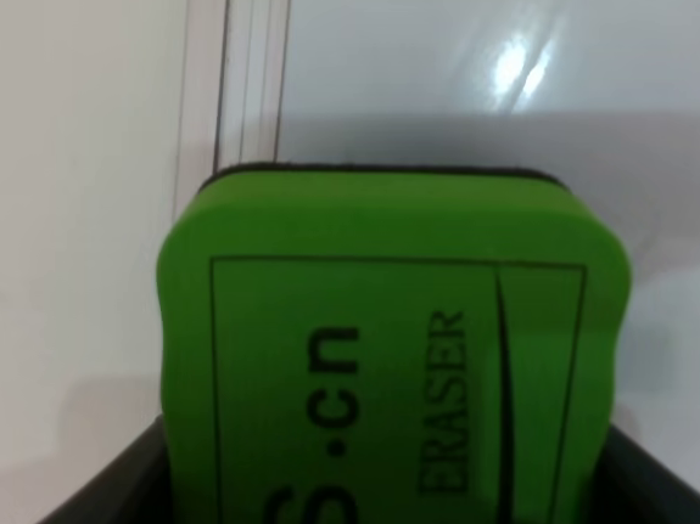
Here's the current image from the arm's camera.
<question>How far back from the lens is the surface at 151,309? Use inches.</question>
<answer>5.8 in</answer>
<question>Which is farther from the spot the photo was taken from, the surface at 38,167 or the surface at 526,309?</question>
<answer>The surface at 38,167</answer>
<question>In this picture, how far from the camera is the small bright green eraser block at 391,364? Use inches.</question>
<answer>3.6 in</answer>
<question>Camera distance of the surface at 588,112? Use inches.</question>
<answer>5.3 in</answer>
<question>Find the distance between the surface at 240,101 and the camera. Use inches.</question>
<answer>5.4 in</answer>
